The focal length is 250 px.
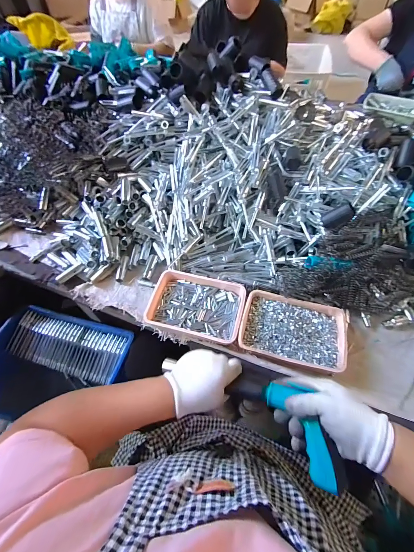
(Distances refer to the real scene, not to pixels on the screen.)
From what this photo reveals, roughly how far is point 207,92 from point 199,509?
82.6cm

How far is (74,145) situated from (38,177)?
0.449 ft

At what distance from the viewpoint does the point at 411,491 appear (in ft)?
0.93

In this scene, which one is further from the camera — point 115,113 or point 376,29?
point 376,29

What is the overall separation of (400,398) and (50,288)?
0.80 m

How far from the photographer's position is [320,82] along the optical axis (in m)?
2.00

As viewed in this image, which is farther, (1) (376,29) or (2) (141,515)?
(1) (376,29)

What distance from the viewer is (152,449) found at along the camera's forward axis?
49.6 cm

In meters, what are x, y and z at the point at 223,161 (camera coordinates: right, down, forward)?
(0.045, -0.303, 0.671)

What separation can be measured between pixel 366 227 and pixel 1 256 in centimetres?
92.1

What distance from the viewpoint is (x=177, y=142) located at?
0.69 m

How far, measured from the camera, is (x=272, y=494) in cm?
29.0

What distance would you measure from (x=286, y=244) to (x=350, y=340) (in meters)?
0.25

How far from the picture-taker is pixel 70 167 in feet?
2.30

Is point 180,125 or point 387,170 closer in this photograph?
point 387,170

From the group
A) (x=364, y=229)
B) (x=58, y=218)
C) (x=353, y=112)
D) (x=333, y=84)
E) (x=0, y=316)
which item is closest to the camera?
(x=364, y=229)

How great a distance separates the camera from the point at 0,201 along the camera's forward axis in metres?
0.72

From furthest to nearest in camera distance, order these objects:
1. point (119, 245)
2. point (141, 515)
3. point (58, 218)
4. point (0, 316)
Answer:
point (0, 316) → point (58, 218) → point (119, 245) → point (141, 515)

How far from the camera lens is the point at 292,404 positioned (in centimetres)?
33.2

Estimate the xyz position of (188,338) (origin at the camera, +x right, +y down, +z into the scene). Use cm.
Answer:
(-3.9, 13.3, 54.0)

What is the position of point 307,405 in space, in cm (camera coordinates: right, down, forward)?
(12.9, 16.5, 32.6)

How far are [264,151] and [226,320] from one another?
434mm

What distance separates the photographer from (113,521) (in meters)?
0.21
